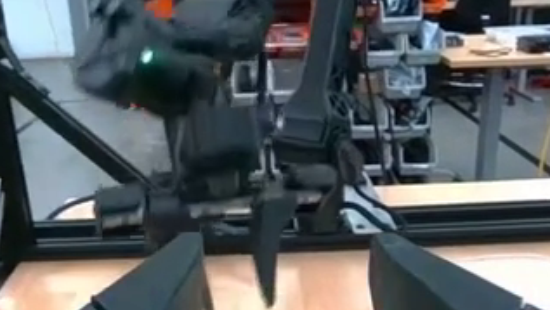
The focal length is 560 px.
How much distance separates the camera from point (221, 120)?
0.389 m

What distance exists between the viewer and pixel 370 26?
2.209 meters

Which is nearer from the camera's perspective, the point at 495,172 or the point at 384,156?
the point at 384,156

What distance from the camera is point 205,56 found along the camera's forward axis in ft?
1.416

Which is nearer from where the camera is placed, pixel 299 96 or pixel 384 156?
pixel 299 96

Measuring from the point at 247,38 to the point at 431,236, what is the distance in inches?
13.52

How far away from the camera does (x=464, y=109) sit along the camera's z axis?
381.4 cm

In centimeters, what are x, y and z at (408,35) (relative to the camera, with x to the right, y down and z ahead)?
(51.3, -46.4, 222.2)

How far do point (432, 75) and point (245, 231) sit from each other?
197.5 cm

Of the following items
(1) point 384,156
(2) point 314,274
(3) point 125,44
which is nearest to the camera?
(3) point 125,44

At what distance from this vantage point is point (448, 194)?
2.572 ft

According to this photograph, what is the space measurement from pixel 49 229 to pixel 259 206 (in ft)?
1.224

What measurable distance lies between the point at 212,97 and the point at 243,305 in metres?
0.226

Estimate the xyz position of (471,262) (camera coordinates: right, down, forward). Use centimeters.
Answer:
(21.0, 11.6, 62.2)

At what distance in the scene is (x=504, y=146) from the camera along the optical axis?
3.436 meters

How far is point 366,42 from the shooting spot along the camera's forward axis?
2.203 m

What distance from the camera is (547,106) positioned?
425.8 cm

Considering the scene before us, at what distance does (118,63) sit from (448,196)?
0.536 m

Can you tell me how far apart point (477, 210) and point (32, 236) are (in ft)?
1.769

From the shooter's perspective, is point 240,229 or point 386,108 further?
point 386,108

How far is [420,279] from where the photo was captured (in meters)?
0.084

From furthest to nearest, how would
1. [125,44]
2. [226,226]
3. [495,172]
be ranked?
[495,172] > [226,226] > [125,44]

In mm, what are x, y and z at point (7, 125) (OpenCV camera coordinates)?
(-286, -32, 578)
